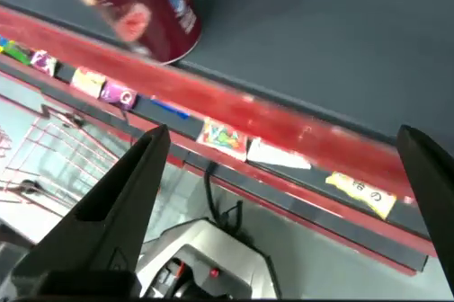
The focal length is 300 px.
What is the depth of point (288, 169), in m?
0.628
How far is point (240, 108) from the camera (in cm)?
23.6
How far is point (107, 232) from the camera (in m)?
0.078
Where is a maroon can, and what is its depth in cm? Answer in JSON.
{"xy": [146, 9], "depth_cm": 20.1}
